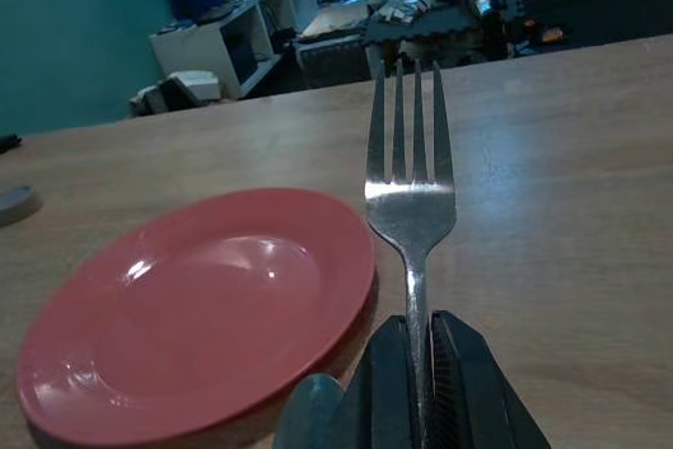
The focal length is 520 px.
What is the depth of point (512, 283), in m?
0.256
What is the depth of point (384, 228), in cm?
12.6
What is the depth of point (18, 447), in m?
0.241
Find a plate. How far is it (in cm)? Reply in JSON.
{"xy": [211, 307], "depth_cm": 28.6}
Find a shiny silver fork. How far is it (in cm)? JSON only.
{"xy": [412, 211], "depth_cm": 12.9}
